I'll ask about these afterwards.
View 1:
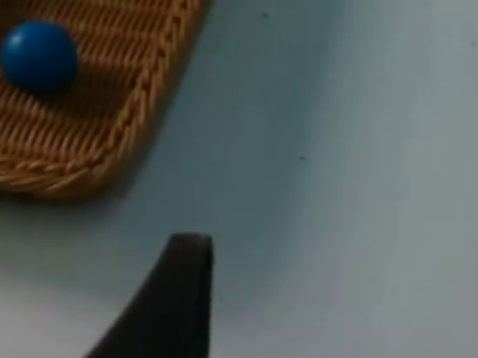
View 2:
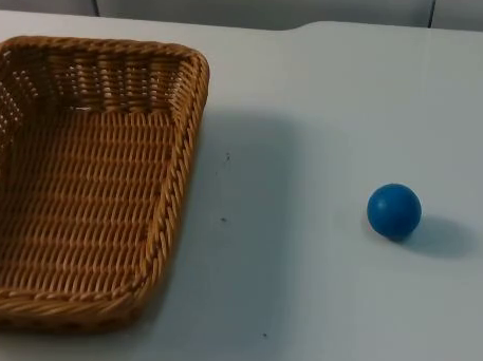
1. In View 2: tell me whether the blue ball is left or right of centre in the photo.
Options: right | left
right
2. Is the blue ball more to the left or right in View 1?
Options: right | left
left
